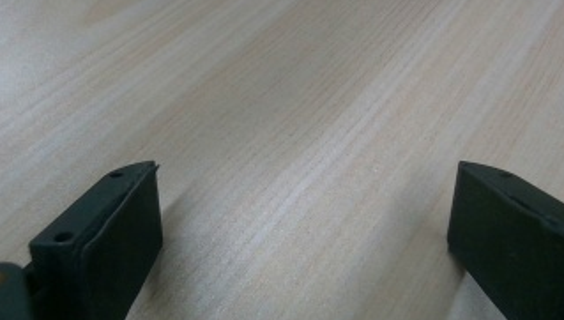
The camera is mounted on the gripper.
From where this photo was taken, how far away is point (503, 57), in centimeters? The depth is 14.1 centimeters.
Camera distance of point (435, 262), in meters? 0.104 meters or so.
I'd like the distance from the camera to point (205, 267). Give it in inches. About 4.0 inches from the camera.
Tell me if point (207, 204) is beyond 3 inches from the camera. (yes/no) yes
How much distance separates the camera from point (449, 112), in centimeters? The depth is 12.8 centimeters.
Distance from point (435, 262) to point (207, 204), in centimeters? It's about 6.5 centimeters.
